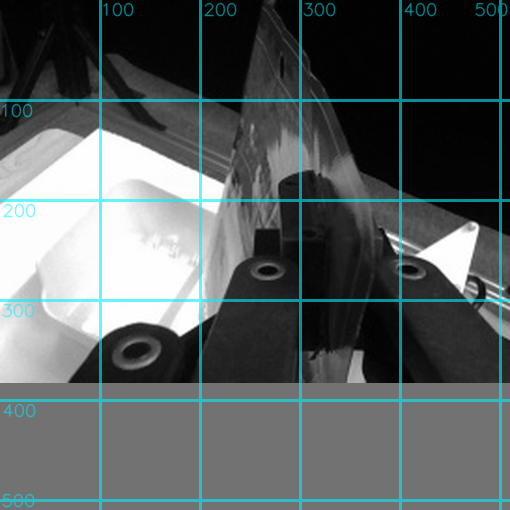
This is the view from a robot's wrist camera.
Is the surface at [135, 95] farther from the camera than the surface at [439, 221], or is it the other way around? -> The surface at [135, 95].
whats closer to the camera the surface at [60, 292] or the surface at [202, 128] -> The surface at [60, 292].
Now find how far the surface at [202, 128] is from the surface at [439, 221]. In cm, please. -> 94 centimeters.
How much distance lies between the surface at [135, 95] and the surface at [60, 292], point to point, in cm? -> 140 centimeters.
